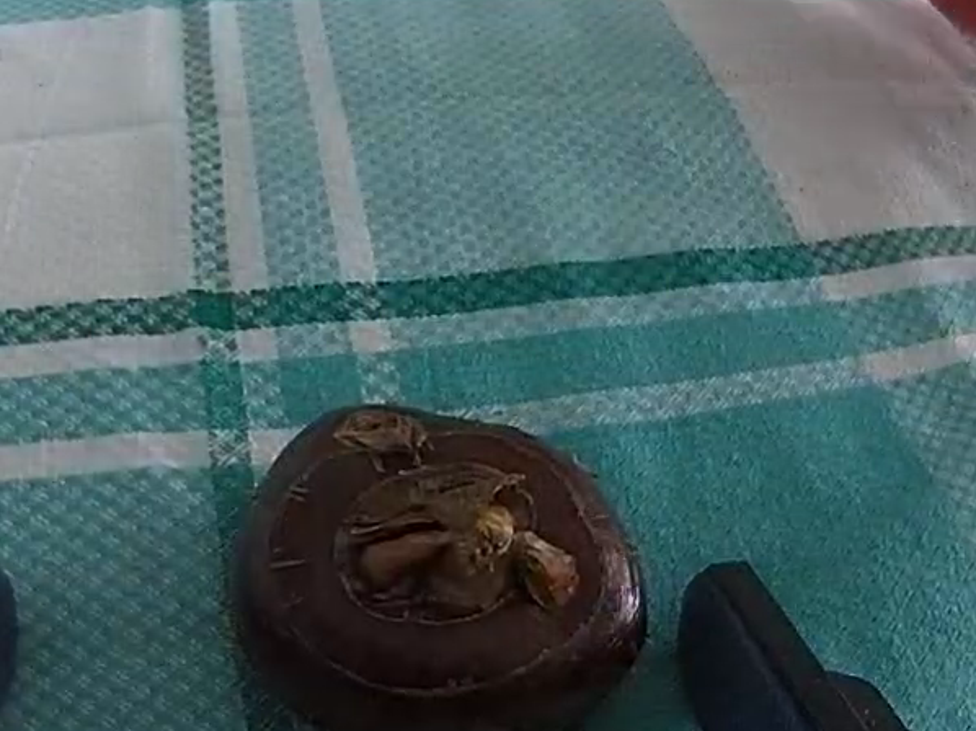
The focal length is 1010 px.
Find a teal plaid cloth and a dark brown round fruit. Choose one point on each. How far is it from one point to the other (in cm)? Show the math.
Teal plaid cloth: pixel (353, 12), depth ~ 19.3 cm
Dark brown round fruit: pixel (441, 604), depth ~ 9.9 cm
Gap across the image ~ 8.9 cm
Depth gap = 19.3 - 9.9 = 9.4 cm
Straight-line distance = sqrt(gap across the image**2 + depth gap**2) = sqrt(8.9**2 + 9.4**2) = 12.9 cm
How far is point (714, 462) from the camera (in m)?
0.13
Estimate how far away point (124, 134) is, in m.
0.17
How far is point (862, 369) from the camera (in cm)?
14.1
